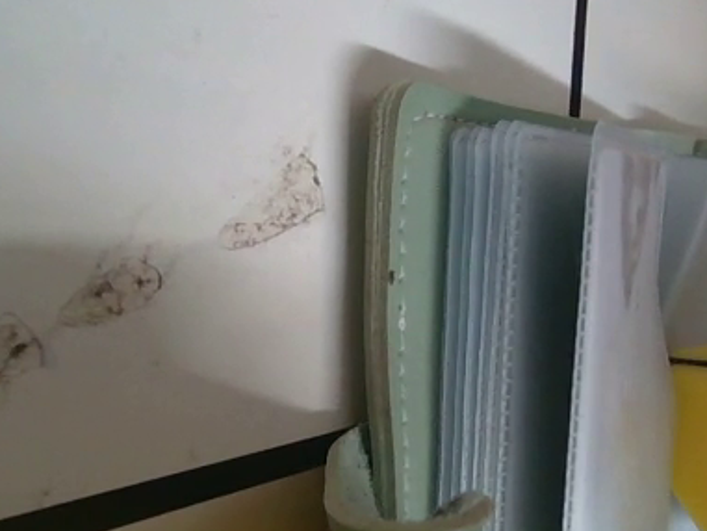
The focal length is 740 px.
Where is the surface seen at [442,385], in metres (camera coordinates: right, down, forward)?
(0.011, 0.015, 0.094)

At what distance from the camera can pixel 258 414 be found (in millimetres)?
82

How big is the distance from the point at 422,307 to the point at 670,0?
0.333ft

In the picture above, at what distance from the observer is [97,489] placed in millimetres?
68

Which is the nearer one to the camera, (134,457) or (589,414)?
(134,457)

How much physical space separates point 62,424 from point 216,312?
0.062ft

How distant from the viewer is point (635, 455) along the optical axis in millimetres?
111

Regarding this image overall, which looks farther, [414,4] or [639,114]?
[639,114]

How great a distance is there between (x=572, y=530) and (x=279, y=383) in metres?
0.04

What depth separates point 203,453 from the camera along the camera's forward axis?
7.7 centimetres

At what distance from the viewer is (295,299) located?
8.5cm

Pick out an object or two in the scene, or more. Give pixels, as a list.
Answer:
- clear sleeves (526,335)

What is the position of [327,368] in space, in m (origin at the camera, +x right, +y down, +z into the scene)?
(-0.003, 0.013, 0.089)

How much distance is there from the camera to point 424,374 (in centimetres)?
9.2

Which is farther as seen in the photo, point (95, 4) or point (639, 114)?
point (639, 114)

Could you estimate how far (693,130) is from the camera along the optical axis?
0.17 metres

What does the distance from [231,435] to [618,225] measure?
0.184 ft

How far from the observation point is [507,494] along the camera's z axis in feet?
0.32
